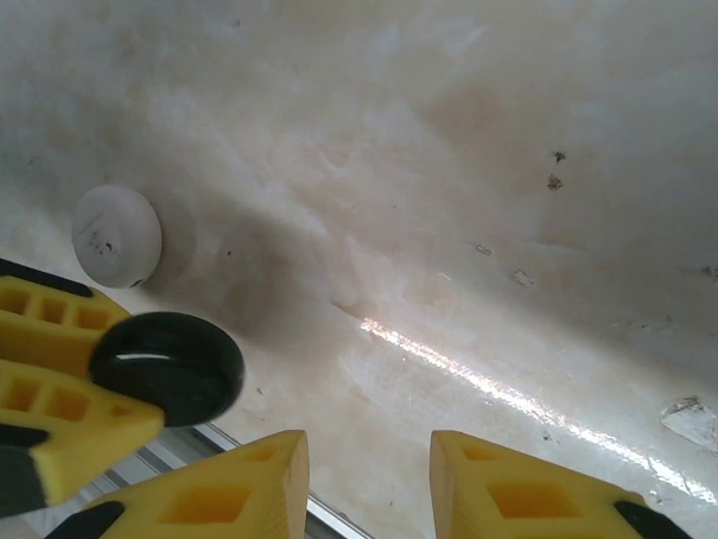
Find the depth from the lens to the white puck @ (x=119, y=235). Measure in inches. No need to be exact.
8 in.
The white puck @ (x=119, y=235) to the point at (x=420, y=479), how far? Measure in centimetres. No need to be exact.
17 cm.
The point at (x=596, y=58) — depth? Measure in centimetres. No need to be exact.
14 cm.
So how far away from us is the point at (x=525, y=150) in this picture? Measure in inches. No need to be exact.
6 in.
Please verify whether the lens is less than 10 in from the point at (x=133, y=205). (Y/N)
Y.
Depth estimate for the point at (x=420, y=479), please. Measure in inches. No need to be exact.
7 in.
